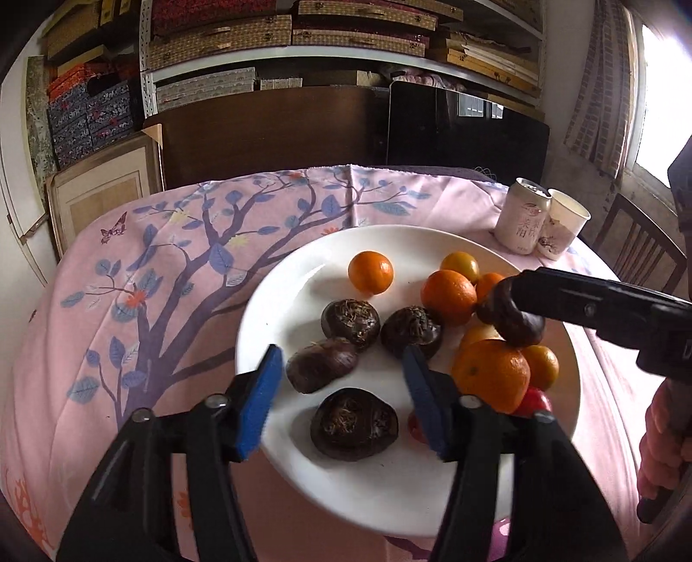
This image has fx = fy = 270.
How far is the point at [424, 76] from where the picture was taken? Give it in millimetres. approx. 850 mm
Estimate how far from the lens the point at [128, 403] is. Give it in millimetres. approx. 136 mm
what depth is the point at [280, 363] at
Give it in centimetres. approx. 12 cm
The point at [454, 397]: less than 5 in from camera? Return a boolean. true
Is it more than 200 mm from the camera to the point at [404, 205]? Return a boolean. true
